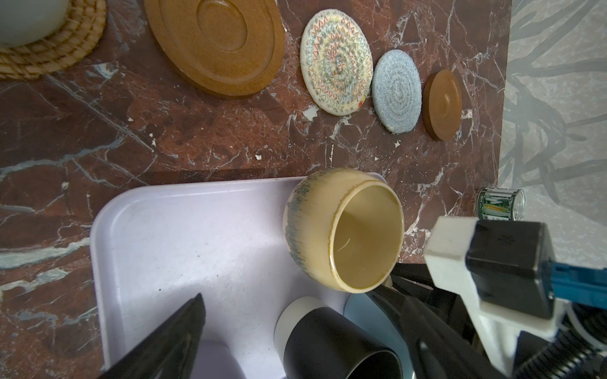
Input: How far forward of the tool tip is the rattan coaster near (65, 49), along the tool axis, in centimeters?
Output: The rattan coaster near (65, 49) is 9.6 centimeters ahead.
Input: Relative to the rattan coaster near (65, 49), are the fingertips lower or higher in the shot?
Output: The fingertips are lower in the shot.
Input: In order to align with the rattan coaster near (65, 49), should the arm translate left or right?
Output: It's left for the rattan coaster near (65, 49).
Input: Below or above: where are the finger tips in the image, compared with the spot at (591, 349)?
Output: In the image, the finger tips are above the spot at (591, 349).
